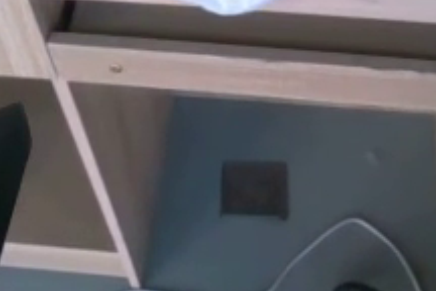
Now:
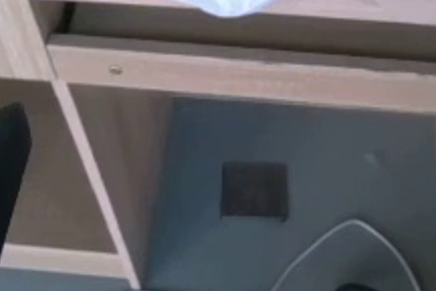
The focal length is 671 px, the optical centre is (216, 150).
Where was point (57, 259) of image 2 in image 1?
[57, 258]
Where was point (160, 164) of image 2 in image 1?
[160, 163]
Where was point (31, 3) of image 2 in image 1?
[31, 1]
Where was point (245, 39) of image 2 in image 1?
[245, 37]
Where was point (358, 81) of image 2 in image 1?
[357, 79]
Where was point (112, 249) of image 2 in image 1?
[112, 248]
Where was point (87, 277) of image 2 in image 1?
[87, 276]
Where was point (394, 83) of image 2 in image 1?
[394, 81]
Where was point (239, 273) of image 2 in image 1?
[238, 272]
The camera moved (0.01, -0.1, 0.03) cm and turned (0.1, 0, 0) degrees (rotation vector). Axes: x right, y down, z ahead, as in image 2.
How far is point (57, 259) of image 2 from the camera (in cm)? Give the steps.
Match in image 1: (57, 258)
Lens distortion: small
Without the rotation = (57, 258) rotated by (-0.1, 0, 0) degrees = (57, 259)
Disparity in x = 57 - 57 = 0 px, too small to triangulate
Depth by eye ≈ 102.4 cm
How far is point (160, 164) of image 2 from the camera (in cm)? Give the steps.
Match in image 1: (160, 163)
Lens distortion: small
Without the rotation = (160, 163) rotated by (-0.1, 0, 0) degrees = (160, 164)
Disparity in x = 160 - 160 = 0 px, too small to triangulate
Depth by eye ≈ 113.8 cm
